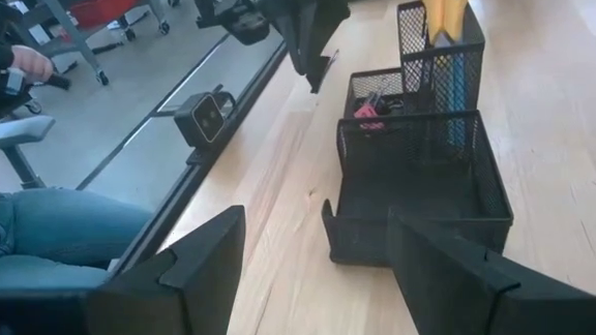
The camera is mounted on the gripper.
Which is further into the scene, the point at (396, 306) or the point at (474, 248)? the point at (396, 306)
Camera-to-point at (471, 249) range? about 7.5 cm
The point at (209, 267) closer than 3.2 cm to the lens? nope
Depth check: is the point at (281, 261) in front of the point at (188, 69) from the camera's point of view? yep
